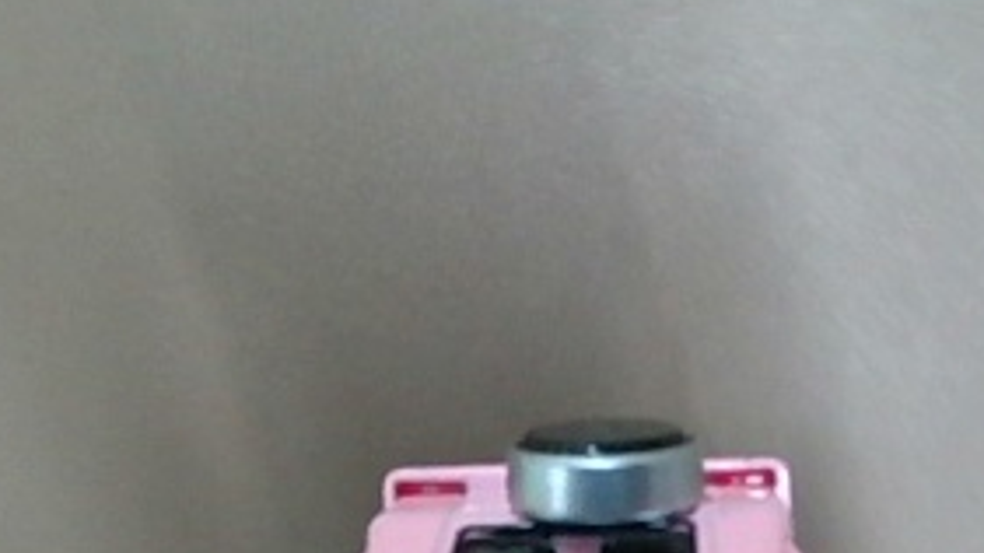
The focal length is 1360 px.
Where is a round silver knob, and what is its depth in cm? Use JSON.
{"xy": [597, 474], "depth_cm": 14.7}
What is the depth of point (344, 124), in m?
0.216
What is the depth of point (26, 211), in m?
0.216
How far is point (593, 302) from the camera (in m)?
0.220
